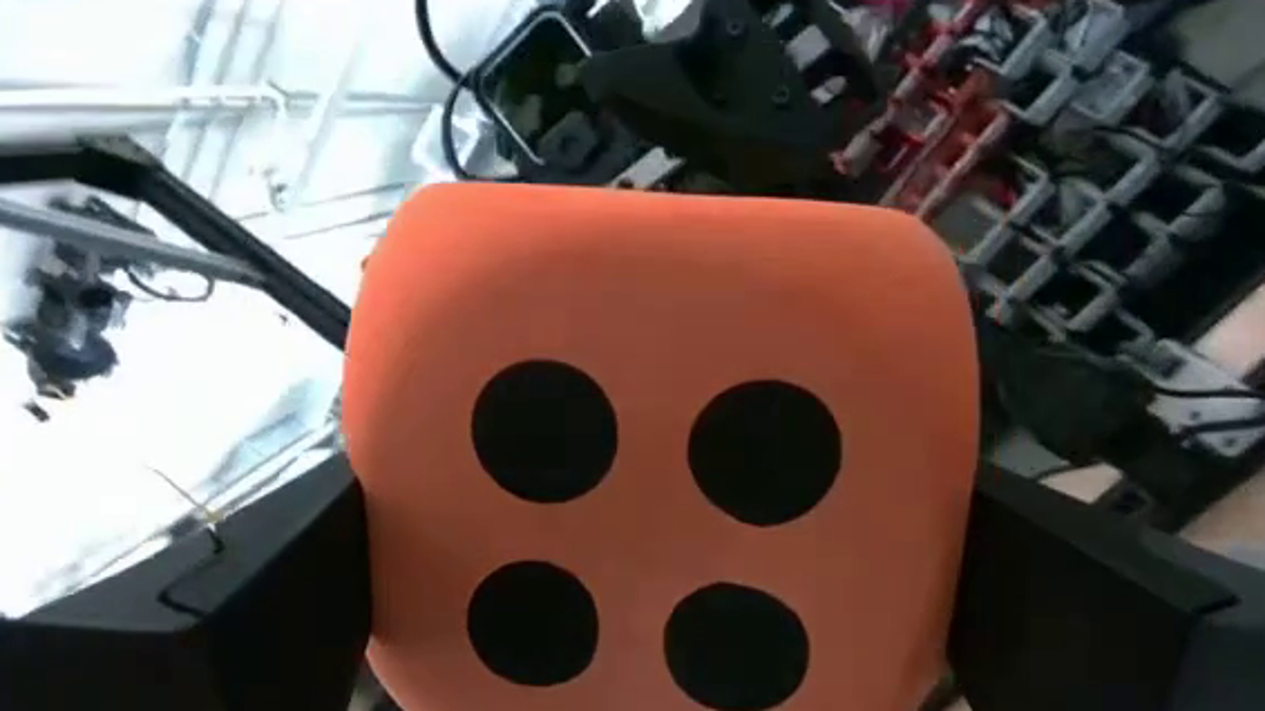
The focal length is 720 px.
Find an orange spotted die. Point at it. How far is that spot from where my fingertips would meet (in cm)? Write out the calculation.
Where the fingertips would meet: at (637, 461), depth ≈ 10.9 cm
Orange spotted die: at (662, 387), depth ≈ 7.9 cm
Ahead = object depth − fingertip depth = 7.9 − 10.9 = -3.0 cm
Right of the fingertips ≈ 0.0 cm
Down from the fingertips ≈ -1.3 cm
Straight-line distance = √(ahead² + right² + down²) = √((-3.0)² + 0.0² + (-1.3)²) = 3.3 cm
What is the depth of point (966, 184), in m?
2.00
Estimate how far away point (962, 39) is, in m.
1.88
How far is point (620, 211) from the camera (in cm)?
7.9
